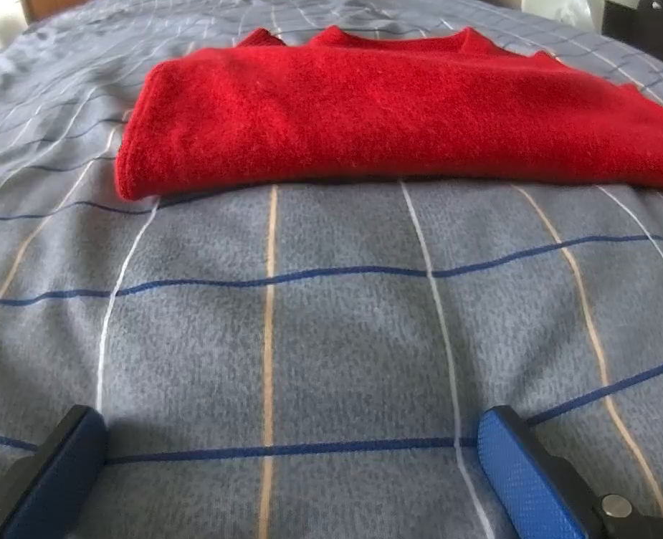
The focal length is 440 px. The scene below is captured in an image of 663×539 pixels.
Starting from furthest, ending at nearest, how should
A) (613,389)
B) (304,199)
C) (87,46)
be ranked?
(87,46)
(304,199)
(613,389)

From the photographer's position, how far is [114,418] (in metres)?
0.088

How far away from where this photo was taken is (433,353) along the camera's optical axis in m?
0.104

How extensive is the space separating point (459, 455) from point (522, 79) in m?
0.171

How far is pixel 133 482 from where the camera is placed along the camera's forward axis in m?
0.077

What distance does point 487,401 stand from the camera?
0.093 meters

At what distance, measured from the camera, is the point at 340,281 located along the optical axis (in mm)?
123

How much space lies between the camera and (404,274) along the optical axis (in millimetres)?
125

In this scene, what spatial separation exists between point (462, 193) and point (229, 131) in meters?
0.090

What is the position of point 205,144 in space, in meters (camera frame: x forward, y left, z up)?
(0.156, 0.046, 0.047)

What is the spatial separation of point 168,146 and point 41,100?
26.2cm

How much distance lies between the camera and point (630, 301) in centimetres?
11.6

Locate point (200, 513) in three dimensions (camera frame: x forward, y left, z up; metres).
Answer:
(0.073, 0.025, -0.047)

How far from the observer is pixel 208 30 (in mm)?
512

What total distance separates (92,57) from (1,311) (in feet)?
1.649

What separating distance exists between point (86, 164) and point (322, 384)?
174mm

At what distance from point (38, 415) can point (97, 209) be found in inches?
3.69

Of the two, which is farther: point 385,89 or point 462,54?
point 462,54

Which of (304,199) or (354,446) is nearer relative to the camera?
(354,446)

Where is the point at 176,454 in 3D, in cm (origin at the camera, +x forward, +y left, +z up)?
(8.2, 3.2, -3.8)

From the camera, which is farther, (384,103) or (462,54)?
(462,54)

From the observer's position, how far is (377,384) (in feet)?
0.318

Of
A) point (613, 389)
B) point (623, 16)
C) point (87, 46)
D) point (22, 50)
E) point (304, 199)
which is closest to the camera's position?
point (613, 389)
